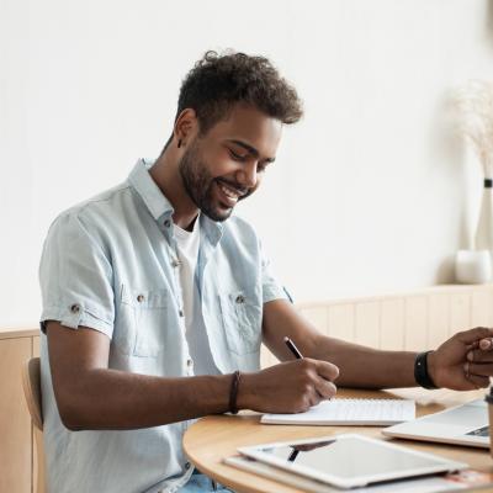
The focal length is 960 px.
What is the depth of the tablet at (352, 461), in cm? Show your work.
Opposite edges: (239, 451), (464, 466)
Actual span ~ 28.4 cm
Apparent span = sqrt((464 - 239)**2 + (466 - 451)**2) = 225 px
Depth = focal length * actual span / apparent span = 960 * 28.4 / 225 = 121.2 cm
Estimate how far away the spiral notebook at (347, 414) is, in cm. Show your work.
Opposite edges: (263, 414), (416, 416)
Actual span ~ 24.3 cm
Apparent span = sqrt((416 - 263)**2 + (416 - 414)**2) = 153 px
Depth = focal length * actual span / apparent span = 960 * 24.3 / 153 = 152.5 cm
